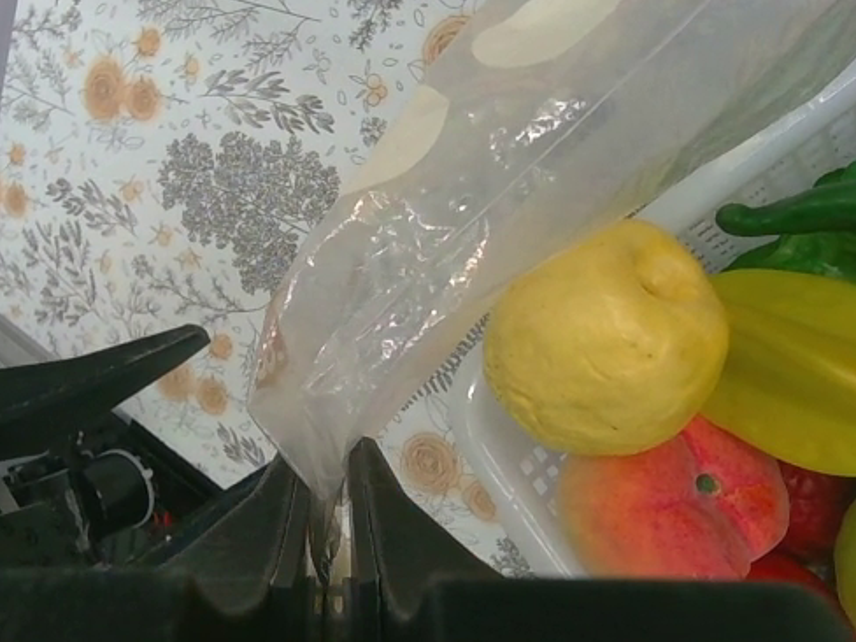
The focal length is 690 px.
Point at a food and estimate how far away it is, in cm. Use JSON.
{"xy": [607, 339], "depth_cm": 19.3}
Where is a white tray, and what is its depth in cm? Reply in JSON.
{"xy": [853, 120], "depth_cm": 22.3}
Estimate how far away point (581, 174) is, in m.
0.14
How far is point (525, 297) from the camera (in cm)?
21.0
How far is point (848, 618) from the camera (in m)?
0.23
